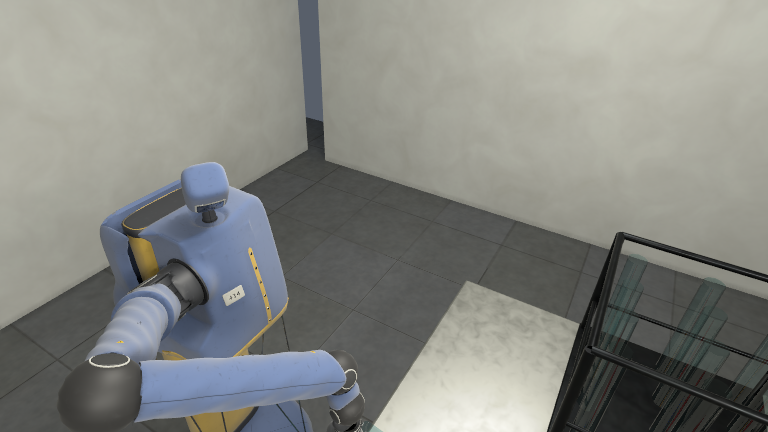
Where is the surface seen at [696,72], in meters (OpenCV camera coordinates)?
(1.887, -0.867, 2.772)

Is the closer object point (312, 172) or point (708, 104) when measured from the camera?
point (708, 104)

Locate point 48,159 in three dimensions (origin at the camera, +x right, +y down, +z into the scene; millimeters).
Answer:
(-1966, -331, 2691)

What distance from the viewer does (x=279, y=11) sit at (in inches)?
154.44

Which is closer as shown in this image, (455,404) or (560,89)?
(455,404)

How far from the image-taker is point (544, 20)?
3.058 m

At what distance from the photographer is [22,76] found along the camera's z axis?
8.047 feet

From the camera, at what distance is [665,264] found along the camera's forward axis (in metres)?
3.422

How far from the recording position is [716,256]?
3213 mm

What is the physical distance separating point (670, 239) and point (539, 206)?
0.938 m

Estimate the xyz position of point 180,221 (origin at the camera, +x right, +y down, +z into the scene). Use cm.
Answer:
(-58.0, 1.6, 130.8)

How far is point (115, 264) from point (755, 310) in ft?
12.295

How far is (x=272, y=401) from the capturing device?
0.847m

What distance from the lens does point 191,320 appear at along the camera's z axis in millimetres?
1405

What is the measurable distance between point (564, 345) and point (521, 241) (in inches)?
75.82

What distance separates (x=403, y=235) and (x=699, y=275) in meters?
2.179

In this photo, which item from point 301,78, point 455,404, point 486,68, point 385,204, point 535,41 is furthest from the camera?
point 301,78

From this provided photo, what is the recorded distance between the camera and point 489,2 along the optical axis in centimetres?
317.9

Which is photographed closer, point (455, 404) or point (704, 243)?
point (455, 404)

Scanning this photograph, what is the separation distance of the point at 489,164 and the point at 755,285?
201.7 cm

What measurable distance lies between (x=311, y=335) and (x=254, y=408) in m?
0.703

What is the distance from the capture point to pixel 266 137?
4266 millimetres

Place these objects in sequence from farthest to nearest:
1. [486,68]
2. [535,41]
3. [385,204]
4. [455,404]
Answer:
[385,204] > [486,68] > [535,41] > [455,404]
